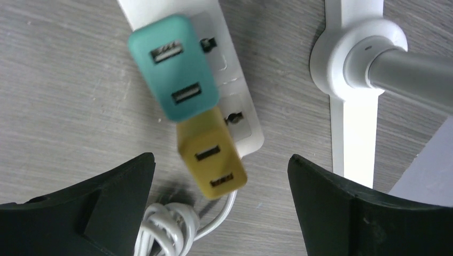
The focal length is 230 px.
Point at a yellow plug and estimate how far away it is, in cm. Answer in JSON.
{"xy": [212, 162], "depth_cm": 11.3}
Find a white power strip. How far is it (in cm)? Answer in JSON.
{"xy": [237, 106], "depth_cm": 15.1}
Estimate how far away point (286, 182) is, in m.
0.225
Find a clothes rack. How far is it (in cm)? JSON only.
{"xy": [356, 58], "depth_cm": 14.7}
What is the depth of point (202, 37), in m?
0.128
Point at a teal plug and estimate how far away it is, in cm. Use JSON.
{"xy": [173, 66], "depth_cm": 8.9}
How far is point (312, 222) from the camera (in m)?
0.107
